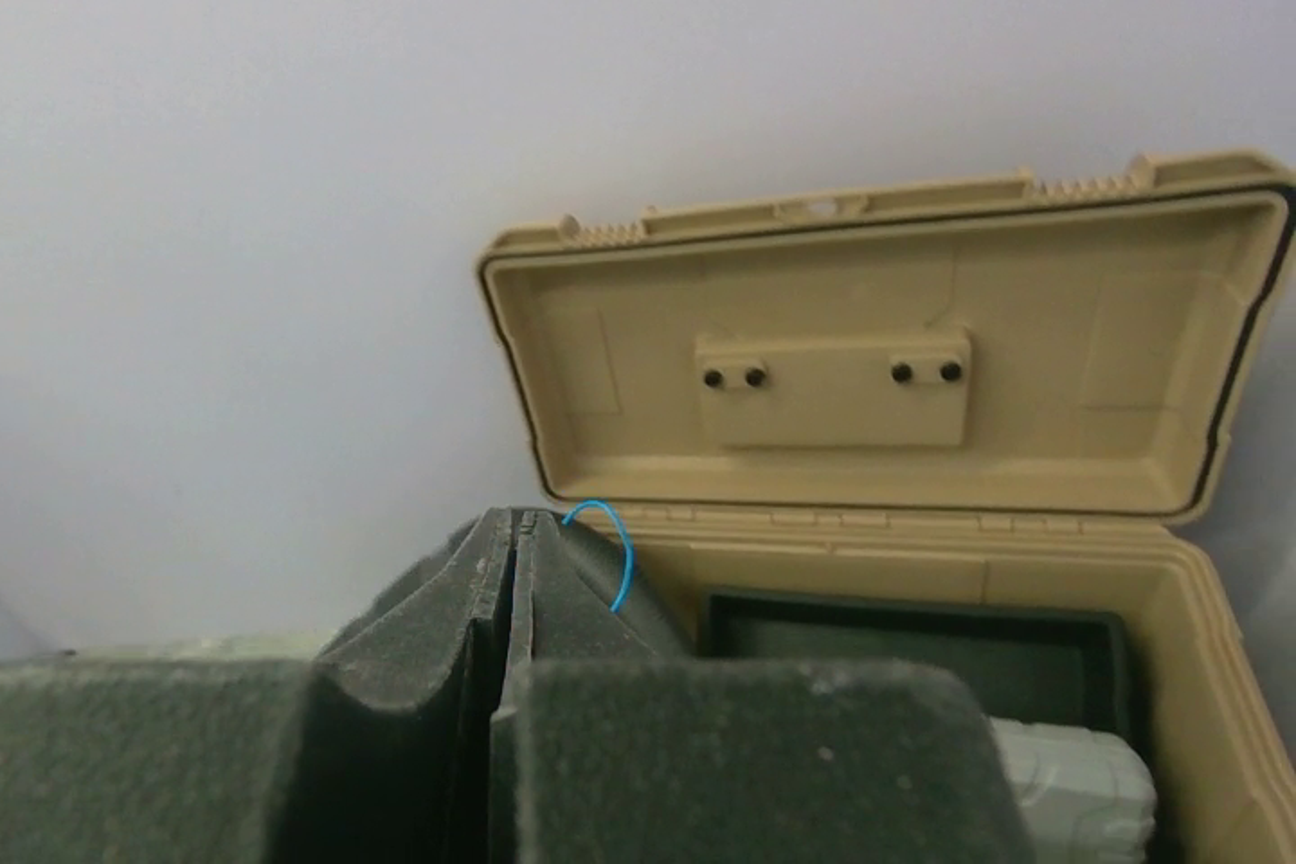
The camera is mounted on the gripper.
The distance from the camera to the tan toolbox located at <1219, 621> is 45 cm.
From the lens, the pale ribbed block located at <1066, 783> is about 43 cm away.
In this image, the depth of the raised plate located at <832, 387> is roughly 53 cm.
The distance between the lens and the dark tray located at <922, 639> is 58 cm.
